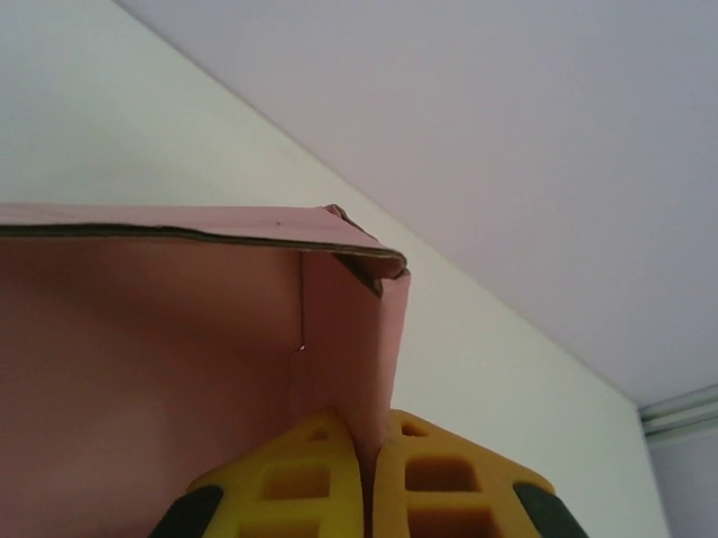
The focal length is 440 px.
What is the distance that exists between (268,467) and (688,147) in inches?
17.05

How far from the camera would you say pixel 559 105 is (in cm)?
36.9

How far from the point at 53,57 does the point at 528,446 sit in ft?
1.717

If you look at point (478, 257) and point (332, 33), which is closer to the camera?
point (332, 33)

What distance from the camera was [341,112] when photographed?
1.383ft

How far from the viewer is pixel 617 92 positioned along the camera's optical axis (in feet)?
1.147

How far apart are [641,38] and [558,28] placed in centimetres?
5.9

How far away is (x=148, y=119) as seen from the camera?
344mm

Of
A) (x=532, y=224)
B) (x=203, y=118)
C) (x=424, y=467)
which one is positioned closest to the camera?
(x=424, y=467)

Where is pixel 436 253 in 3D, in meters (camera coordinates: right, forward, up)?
(0.087, 0.505, 0.017)

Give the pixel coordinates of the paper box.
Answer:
(146, 359)

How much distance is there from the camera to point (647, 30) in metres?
0.317

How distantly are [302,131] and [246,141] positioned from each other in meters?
0.064

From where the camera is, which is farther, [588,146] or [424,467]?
[588,146]

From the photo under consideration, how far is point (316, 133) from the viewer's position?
17.22 inches

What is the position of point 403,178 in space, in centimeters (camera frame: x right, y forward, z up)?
(4.4, 45.5, 9.3)

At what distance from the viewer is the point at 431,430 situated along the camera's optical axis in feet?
0.262

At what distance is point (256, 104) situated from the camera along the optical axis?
1.418 ft
